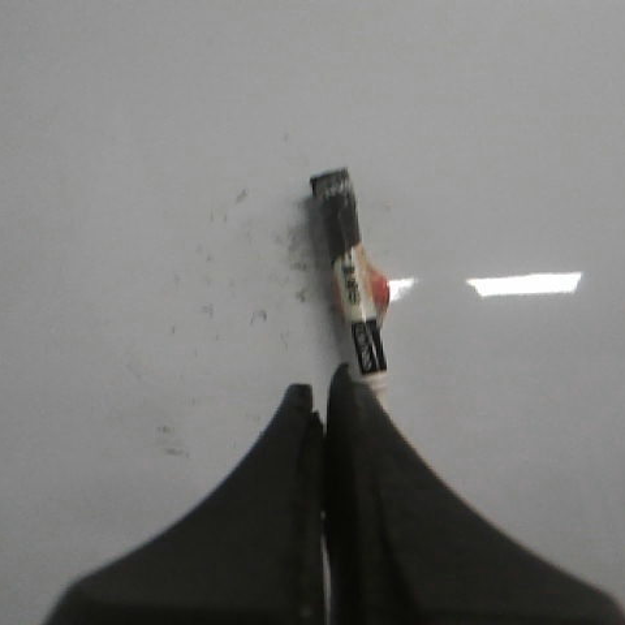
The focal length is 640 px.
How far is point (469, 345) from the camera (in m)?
0.349
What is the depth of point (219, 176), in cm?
34.8
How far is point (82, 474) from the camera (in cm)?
34.5
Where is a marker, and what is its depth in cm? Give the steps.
Position in the image: (361, 285)
Edge pixels: (333, 171), (386, 385)
Size in pixels = √((386 - 333)² + (385 - 171)²) = 220 px
True size ≈ 11.7 cm
Distance from the camera = focal length × true size / size in pixels = 640 × 11.7 / 220 = 34.0 cm
